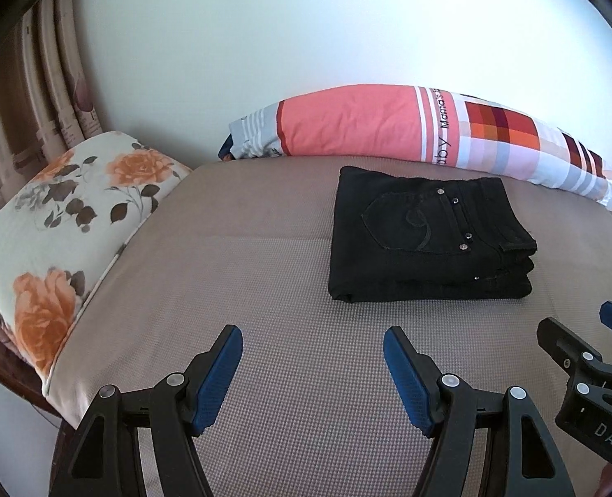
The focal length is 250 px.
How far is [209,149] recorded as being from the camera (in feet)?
2.179

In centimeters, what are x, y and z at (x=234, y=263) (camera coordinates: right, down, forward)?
(-9.5, 1.9, 32.7)

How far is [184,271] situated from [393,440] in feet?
1.067

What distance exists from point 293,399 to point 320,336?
0.223ft

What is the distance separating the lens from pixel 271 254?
0.330 metres

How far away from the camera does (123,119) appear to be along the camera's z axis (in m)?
0.624

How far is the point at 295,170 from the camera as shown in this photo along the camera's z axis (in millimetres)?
490

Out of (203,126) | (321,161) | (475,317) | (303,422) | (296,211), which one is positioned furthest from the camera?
(203,126)

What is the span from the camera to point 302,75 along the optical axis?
470 mm

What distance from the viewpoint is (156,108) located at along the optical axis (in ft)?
1.927

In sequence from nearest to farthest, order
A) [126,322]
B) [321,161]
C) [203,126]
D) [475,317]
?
1. [475,317]
2. [126,322]
3. [321,161]
4. [203,126]

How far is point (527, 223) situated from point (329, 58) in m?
0.501

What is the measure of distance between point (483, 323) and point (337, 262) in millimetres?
175

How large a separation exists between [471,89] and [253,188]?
51.0cm

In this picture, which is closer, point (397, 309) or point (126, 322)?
point (397, 309)

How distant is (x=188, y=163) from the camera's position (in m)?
0.713

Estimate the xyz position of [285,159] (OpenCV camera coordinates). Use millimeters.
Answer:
(-46, -198, 535)

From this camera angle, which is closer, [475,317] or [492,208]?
[475,317]

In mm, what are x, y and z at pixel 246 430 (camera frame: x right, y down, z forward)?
(-54, 159, 177)

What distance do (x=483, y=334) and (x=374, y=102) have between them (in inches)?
17.08

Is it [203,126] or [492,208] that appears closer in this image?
[492,208]

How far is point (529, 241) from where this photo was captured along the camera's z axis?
0.207m

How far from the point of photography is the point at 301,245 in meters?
0.334
